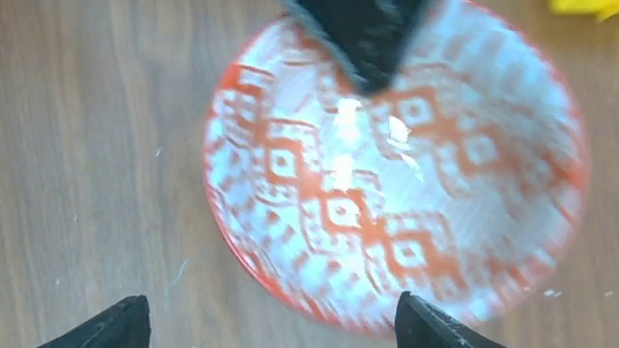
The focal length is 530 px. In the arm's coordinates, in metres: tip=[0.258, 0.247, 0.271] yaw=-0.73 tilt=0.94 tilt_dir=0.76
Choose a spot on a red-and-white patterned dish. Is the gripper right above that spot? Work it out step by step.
Red-and-white patterned dish: pixel (441, 187)
Spot straight below the gripper: (236, 288)
Offset right in the picture: about 0.070 m
Offset up in the picture: about 0.044 m
Picture right, in the arm's axes = (cos(yaw), sin(yaw)) = (cos(-0.73), sin(-0.73)) = (0.745, -0.667)
Picture up, in the arm's axes = (-sin(yaw), cos(yaw)) = (0.667, 0.745)
Move = offset right * picture right + offset up * picture up = 0.070 * (0.745, -0.667) + 0.044 * (0.667, 0.745) = (0.081, -0.014) m
Goal = tip + move = (0.258, 0.247) + (0.081, -0.014) = (0.339, 0.233) m
Distance to move = sqrt(0.081^2 + (-0.014)^2) = 0.082 m
Lined up (within 0.02 m)? 0.082 >= 0.02, so no
